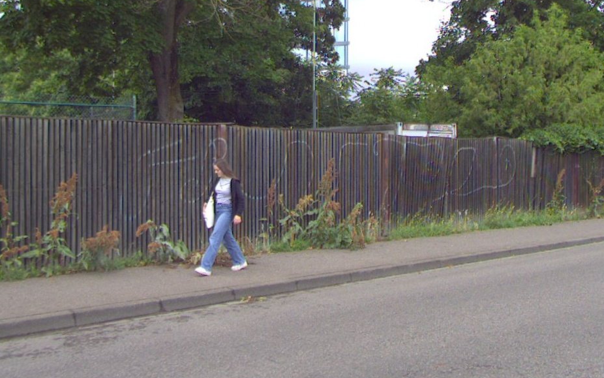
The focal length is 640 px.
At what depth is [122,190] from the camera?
942 cm

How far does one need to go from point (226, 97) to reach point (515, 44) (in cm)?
1759

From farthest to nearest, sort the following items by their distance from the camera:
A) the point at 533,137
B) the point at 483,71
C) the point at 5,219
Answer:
the point at 483,71 > the point at 533,137 > the point at 5,219

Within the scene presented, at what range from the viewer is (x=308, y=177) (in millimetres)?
11910

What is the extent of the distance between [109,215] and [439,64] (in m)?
19.1

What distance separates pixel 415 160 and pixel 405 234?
1.98 meters

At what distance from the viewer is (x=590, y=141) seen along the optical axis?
62.7ft

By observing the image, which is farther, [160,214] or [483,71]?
[483,71]

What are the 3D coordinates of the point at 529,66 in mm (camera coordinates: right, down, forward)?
(7902, -4117, 22912)

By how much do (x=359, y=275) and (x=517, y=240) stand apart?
174 inches

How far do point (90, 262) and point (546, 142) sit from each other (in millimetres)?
12817

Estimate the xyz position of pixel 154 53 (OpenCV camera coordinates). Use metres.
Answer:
(-4.65, -4.11, 19.85)

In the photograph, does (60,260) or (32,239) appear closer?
(32,239)

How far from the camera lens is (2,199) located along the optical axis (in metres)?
7.98

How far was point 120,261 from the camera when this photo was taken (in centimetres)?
904

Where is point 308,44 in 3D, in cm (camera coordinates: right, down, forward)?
(29, -706, 3235)

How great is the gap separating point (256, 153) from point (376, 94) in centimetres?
2154

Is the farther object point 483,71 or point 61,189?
point 483,71

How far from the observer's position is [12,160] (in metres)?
8.33

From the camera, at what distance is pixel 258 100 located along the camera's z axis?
31.1 m

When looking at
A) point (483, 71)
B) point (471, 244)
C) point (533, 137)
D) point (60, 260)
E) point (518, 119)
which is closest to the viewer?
point (60, 260)

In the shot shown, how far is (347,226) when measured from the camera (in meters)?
11.8

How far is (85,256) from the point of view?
28.6 ft
